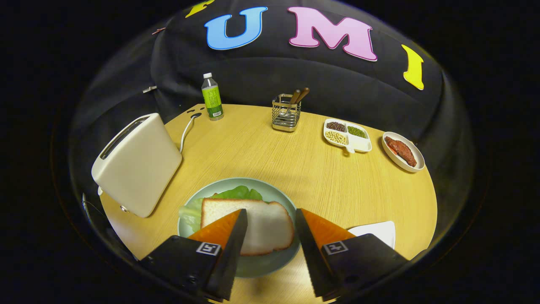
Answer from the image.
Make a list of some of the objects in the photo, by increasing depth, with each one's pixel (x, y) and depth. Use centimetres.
1. green lettuce leaf: [190, 213]; 17.9 cm
2. white divided dish: [355, 143]; 35.6 cm
3. green labeled bottle: [210, 90]; 39.5 cm
4. metal wire basket: [285, 115]; 40.0 cm

